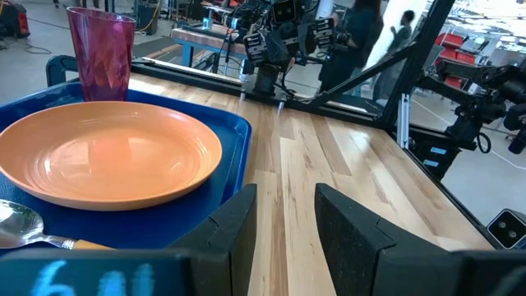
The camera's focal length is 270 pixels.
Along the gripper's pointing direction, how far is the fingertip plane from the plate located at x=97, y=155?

Close to 223 millimetres.

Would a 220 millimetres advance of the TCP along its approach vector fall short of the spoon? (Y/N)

N

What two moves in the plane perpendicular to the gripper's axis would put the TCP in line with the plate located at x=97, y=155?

Shift 229 millimetres left and 68 millimetres down.

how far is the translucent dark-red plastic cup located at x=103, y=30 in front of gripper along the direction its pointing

The translucent dark-red plastic cup: 315 millimetres.

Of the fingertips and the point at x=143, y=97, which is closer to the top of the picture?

The point at x=143, y=97 is closer to the top edge than the fingertips.

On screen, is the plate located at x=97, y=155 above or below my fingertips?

The plate located at x=97, y=155 appears above the fingertips in the photo.

